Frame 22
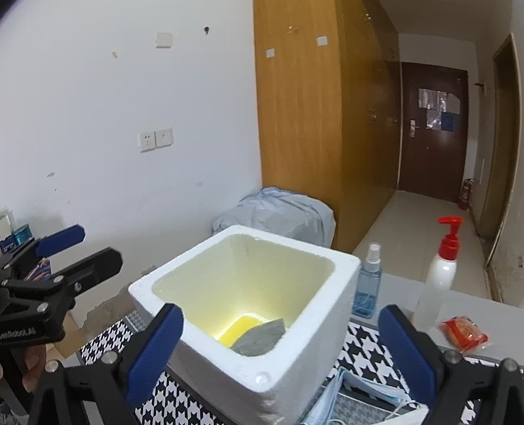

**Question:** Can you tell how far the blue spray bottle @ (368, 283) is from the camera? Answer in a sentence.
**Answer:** The distance from the camera to the blue spray bottle @ (368, 283) is 326mm.

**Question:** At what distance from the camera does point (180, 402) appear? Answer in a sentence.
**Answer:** From the lens, point (180, 402) is about 226mm away.

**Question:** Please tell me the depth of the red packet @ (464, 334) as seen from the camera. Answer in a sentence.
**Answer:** The scene depth at the red packet @ (464, 334) is 232mm.

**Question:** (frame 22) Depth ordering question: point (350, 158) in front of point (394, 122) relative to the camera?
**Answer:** Yes

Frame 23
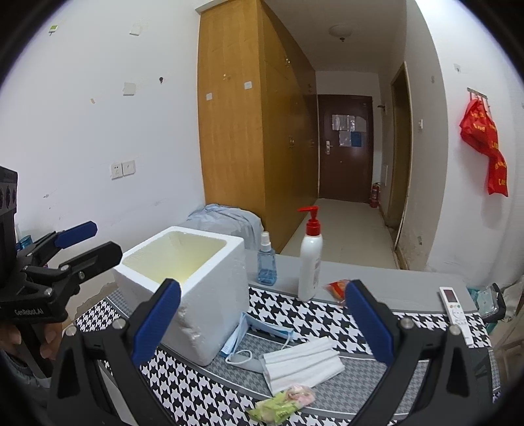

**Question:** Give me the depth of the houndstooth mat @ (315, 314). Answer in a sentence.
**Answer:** The camera is separated from the houndstooth mat @ (315, 314) by 360mm.

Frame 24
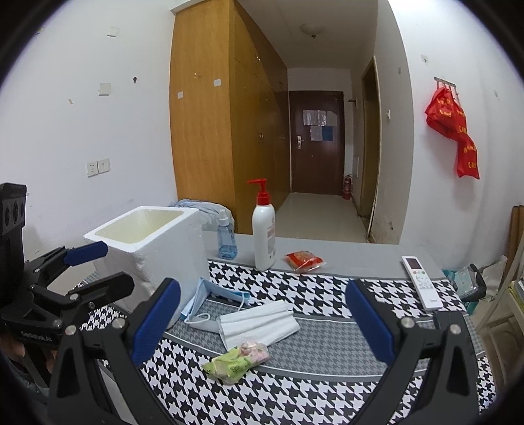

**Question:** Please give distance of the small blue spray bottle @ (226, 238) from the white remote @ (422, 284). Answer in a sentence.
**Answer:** The real-world distance between the small blue spray bottle @ (226, 238) and the white remote @ (422, 284) is approximately 468mm.

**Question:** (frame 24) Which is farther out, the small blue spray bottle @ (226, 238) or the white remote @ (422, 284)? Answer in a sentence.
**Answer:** Of the small blue spray bottle @ (226, 238) and the white remote @ (422, 284), the one with the larger depth is the small blue spray bottle.

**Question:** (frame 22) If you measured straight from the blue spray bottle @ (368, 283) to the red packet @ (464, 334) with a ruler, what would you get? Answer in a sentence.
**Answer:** The segment joining the blue spray bottle @ (368, 283) and the red packet @ (464, 334) has a length of 191mm.

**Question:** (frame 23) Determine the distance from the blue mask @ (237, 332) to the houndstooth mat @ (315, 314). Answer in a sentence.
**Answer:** The houndstooth mat @ (315, 314) lies at a distance from the blue mask @ (237, 332) of about 156mm.

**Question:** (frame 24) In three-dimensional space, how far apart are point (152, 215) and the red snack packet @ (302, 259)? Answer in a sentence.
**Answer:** The red snack packet @ (302, 259) lies at a distance from point (152, 215) of about 345mm.

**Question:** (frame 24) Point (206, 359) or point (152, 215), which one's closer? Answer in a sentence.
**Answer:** Between point (152, 215) and point (206, 359), the lens is nearest to point (206, 359).

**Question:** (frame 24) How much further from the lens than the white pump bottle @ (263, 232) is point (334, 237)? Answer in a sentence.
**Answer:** Along the depth axis, point (334, 237) lies beyond the white pump bottle @ (263, 232) by 1761mm.

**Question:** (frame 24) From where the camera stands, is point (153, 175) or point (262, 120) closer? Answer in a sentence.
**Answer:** For point (153, 175) versus point (262, 120), closer to the camera is point (153, 175).

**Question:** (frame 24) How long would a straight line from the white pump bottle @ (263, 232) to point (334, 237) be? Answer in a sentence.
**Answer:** The estimated distance from point (334, 237) to the white pump bottle @ (263, 232) is 1947mm.

